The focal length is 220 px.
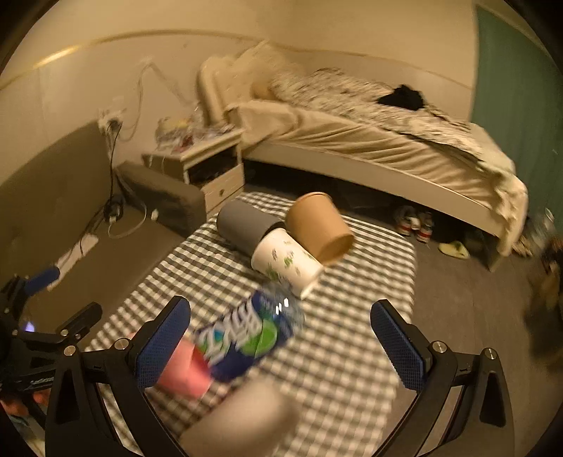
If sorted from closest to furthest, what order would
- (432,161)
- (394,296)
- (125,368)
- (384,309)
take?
(125,368) < (384,309) < (394,296) < (432,161)

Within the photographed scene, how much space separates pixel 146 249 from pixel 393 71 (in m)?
2.598

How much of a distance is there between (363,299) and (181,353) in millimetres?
241

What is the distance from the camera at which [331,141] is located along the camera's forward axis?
1028 mm

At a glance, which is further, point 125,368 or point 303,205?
point 303,205

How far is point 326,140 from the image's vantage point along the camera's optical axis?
1039 millimetres

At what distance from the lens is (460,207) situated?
83.6cm

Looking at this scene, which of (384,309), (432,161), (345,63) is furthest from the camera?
(345,63)

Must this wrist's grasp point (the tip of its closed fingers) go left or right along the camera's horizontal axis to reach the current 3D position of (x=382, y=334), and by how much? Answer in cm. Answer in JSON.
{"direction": "right", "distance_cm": 4.8}

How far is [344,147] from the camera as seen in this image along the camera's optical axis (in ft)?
3.335

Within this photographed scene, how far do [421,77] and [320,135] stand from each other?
174.2 centimetres

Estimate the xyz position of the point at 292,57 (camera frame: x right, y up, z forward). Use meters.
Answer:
(0.127, 1.994, 1.815)

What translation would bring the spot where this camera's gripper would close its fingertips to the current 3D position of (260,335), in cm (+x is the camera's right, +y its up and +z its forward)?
(-2.1, -5.7, 6.0)

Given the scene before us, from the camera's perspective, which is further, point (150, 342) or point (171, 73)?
point (171, 73)

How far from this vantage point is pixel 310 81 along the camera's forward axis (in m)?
1.262

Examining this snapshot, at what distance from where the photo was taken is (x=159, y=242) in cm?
64.9

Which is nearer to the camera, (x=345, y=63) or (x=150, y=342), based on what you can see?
(x=150, y=342)

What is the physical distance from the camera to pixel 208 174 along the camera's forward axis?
1.151 m

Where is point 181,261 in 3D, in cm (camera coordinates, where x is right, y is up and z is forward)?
(-16.5, -4.1, 33.2)

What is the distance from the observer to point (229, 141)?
1085 millimetres

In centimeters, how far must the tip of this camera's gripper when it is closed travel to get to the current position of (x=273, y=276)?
14.9

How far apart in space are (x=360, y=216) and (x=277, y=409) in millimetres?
1287

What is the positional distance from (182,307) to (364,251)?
318mm

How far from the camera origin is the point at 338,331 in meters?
0.249

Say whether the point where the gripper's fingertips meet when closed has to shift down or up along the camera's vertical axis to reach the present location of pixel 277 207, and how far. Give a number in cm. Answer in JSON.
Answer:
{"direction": "up", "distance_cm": 9.4}

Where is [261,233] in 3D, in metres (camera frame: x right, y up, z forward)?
(-0.027, 0.004, 0.293)

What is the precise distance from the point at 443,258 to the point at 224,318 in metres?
1.283
